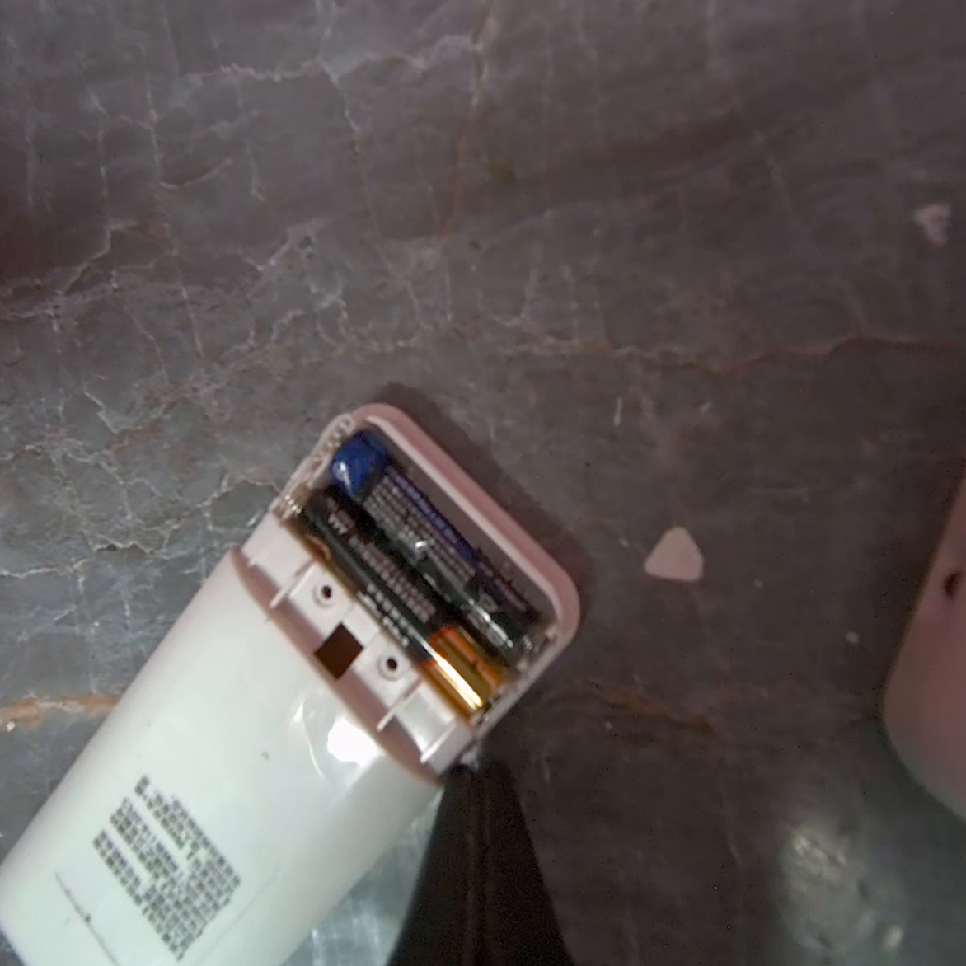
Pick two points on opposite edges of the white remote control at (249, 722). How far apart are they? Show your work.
Physical span ~ 5.3 cm
Opposite edges: (156, 648), (396, 838)
Apparent span = sqrt((396 - 156)**2 + (838 - 648)**2) = 306 px
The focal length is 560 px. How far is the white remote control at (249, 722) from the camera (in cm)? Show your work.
Depth = focal length * physical span / apparent span = 560 * 5.3 / 306 = 9.7 cm
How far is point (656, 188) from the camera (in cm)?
9.2
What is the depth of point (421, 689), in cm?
9.0
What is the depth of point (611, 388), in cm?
9.5
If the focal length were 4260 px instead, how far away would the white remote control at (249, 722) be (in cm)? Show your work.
Depth = focal length * physical span / apparent span = 4260 * 5.3 / 306 = 73.8 cm
